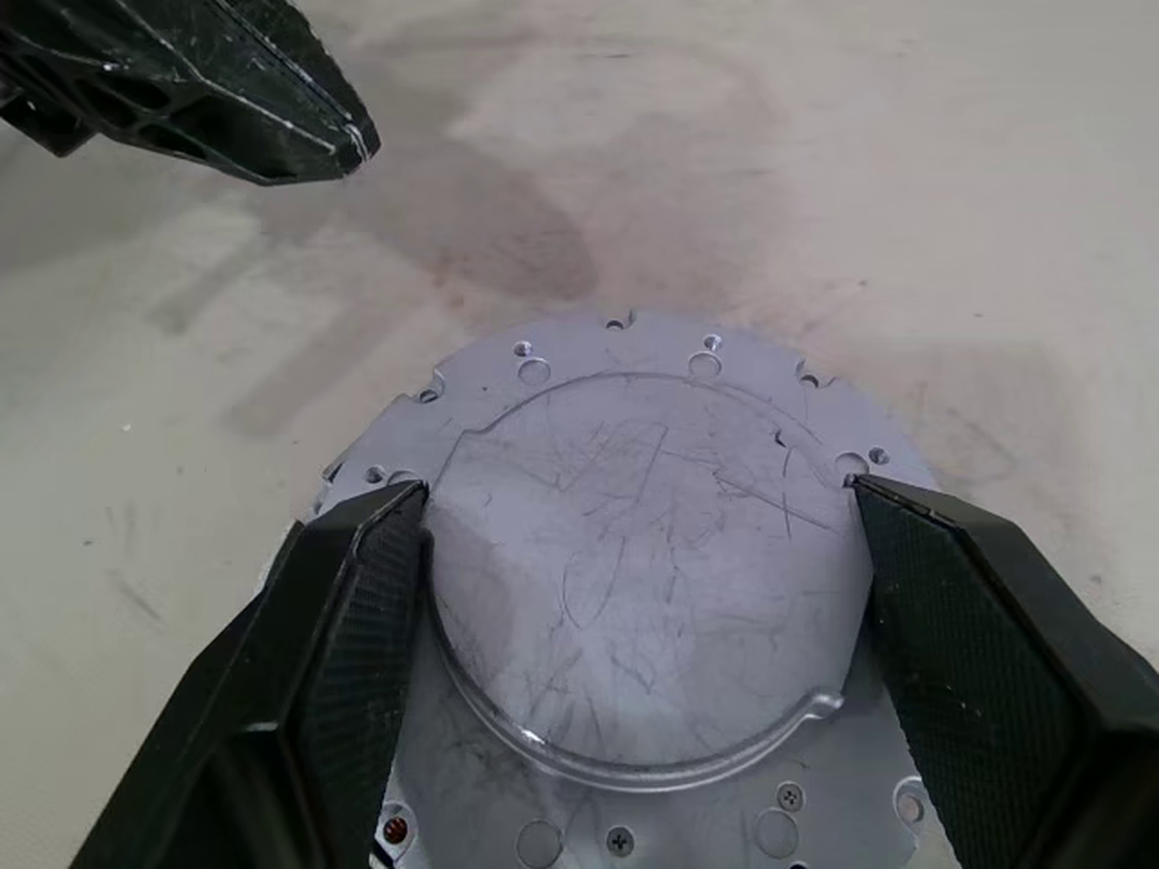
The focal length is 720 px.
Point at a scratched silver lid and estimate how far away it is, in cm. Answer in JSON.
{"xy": [654, 560], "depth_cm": 9.5}
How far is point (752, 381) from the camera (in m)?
0.113
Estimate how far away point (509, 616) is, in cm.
9.1
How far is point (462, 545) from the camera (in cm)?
9.7
